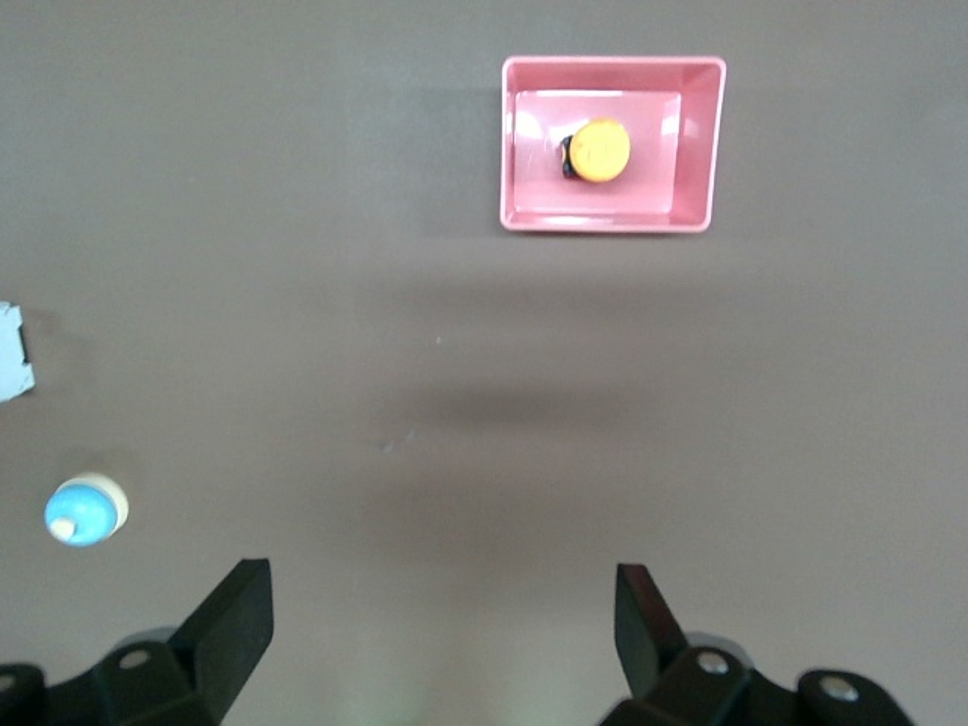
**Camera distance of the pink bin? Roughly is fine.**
About 18 in

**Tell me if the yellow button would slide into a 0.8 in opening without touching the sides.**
No

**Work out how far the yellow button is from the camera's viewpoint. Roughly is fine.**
About 15 in

